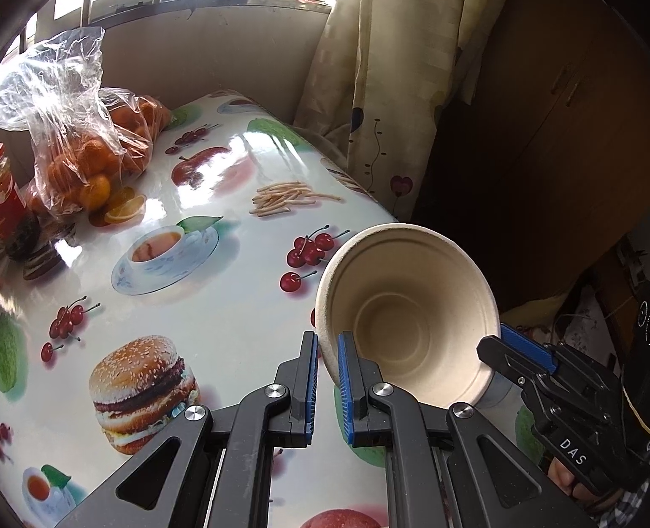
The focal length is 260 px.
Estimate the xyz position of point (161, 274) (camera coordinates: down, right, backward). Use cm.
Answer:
(0.8, -14.1, -19.1)

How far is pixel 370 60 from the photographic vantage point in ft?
1.001

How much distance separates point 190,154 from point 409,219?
418 millimetres

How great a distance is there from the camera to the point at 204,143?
0.297 metres

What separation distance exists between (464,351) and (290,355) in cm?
12.8

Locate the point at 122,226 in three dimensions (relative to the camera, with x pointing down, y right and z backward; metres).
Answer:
(-0.041, -0.209, -0.205)

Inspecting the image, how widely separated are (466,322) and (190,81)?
57.2cm

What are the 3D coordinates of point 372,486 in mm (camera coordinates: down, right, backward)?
(164, 35, -136)

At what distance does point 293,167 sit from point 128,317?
236mm

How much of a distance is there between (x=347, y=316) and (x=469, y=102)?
0.829m

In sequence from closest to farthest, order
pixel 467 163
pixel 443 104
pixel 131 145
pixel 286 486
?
pixel 286 486 → pixel 131 145 → pixel 443 104 → pixel 467 163

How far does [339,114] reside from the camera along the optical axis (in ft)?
1.769

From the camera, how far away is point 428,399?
149 mm

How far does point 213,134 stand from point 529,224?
853mm

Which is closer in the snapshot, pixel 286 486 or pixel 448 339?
pixel 286 486

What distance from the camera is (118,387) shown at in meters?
0.131

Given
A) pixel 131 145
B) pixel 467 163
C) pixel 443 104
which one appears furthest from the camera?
pixel 467 163

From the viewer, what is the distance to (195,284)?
0.642 ft

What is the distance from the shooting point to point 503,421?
17.5 cm

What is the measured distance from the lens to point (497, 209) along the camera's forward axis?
2.261 ft

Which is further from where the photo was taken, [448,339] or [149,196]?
[149,196]

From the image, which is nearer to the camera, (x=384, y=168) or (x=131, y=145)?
(x=131, y=145)

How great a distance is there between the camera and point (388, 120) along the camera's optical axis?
1.221 ft
